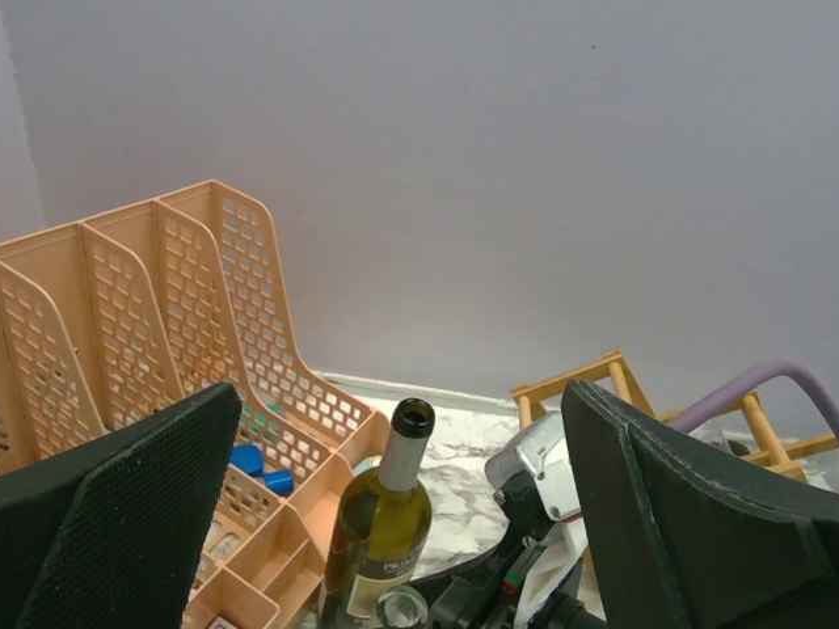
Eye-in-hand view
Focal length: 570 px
How far sideways must you move the gripper to be aligned with the bottle near (x=382, y=527)?
Left 2.5 cm.
How far does the arm still need to advance before the fingertips are even with the bottle near (x=382, y=527)?
Approximately 7.0 cm.
